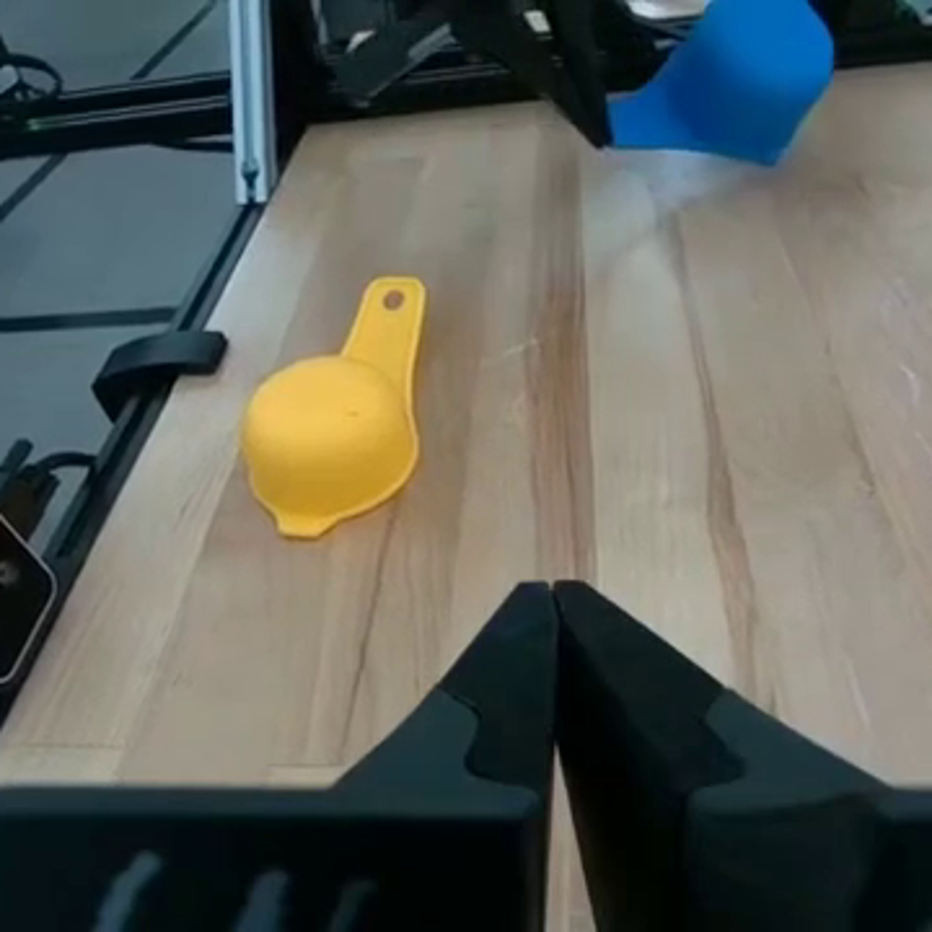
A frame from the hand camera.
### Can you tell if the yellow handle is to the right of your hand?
no

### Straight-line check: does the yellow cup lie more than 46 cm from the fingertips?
no

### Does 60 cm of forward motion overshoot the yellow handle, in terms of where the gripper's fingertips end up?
yes

